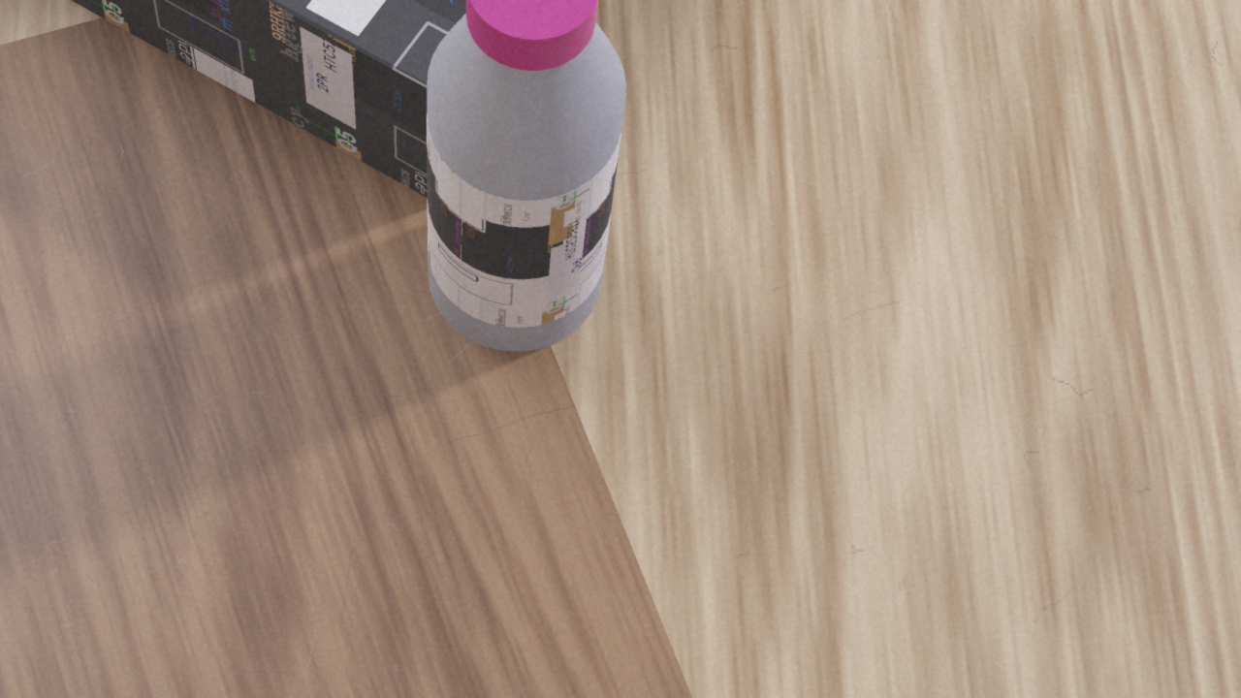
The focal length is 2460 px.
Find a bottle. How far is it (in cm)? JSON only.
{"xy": [522, 169], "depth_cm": 58.5}
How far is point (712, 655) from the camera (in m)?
0.640
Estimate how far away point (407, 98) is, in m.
0.650
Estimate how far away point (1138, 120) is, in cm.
72.0
